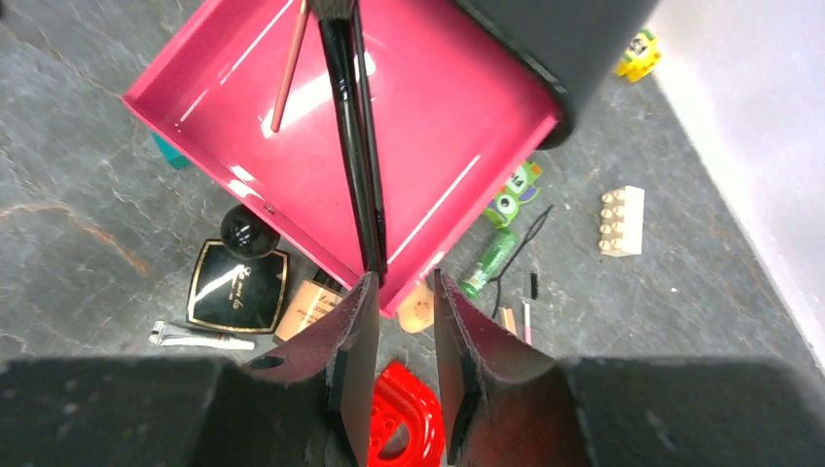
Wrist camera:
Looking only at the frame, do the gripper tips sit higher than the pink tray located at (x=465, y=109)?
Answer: no
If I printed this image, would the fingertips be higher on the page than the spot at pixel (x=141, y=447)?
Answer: yes
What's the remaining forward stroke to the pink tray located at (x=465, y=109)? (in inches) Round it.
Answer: approximately 5 inches
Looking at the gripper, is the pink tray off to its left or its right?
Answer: right
